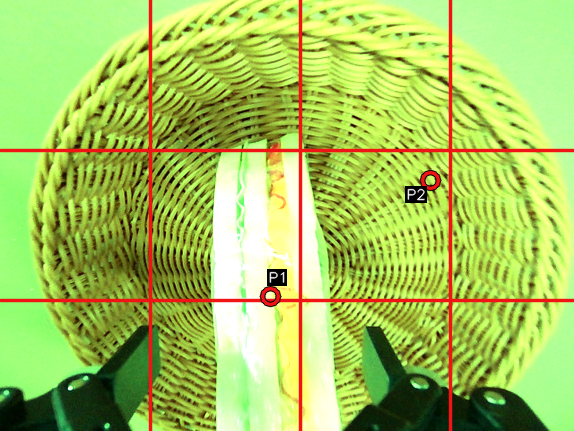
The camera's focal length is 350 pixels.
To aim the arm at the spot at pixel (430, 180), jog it 0.097 metres to the right and 0.068 metres up.
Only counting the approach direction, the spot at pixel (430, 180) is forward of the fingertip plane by 0.055 metres.
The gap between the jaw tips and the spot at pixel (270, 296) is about 0.023 metres.
